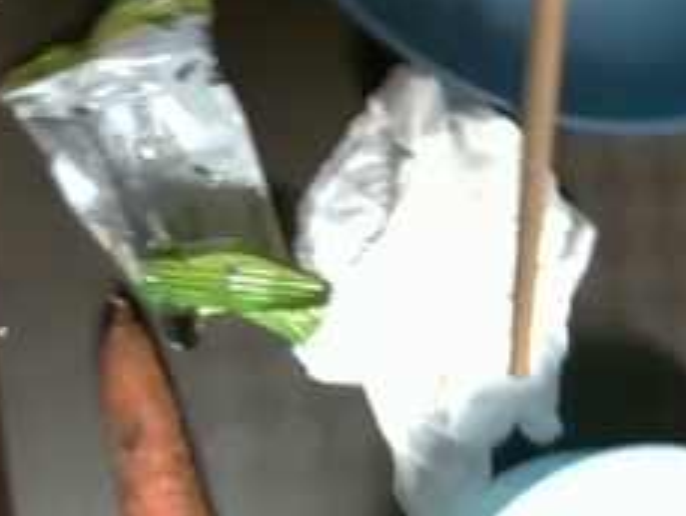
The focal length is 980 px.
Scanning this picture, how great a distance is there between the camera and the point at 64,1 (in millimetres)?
247

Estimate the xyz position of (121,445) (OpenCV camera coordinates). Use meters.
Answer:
(-0.053, 0.045, 0.235)

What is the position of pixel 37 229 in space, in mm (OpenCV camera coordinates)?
(-75, -7, 245)

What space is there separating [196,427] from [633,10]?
0.166m

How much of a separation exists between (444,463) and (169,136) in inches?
4.38

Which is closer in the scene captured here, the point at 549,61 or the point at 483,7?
the point at 549,61

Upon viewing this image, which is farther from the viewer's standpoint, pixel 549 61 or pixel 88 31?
pixel 88 31

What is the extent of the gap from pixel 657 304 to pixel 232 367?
126 mm

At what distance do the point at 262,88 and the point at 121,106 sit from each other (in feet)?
0.131

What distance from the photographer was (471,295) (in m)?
0.252

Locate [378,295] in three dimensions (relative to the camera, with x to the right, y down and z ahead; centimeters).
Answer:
(1.0, 1.0, 25.5)

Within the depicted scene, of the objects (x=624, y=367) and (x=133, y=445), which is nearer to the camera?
(x=133, y=445)

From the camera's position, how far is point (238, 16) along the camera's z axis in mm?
257

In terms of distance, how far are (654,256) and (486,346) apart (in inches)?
2.56

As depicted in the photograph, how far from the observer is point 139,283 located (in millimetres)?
244

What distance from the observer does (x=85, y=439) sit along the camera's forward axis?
0.248 metres

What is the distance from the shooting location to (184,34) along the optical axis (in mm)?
235

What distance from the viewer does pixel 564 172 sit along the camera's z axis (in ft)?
0.910

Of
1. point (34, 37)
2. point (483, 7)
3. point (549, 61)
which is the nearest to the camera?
point (549, 61)

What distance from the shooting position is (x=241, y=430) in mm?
257

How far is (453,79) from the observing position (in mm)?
218

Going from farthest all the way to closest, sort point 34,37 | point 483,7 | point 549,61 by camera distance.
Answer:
point 483,7 > point 34,37 > point 549,61

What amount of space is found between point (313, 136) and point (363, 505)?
3.97 inches
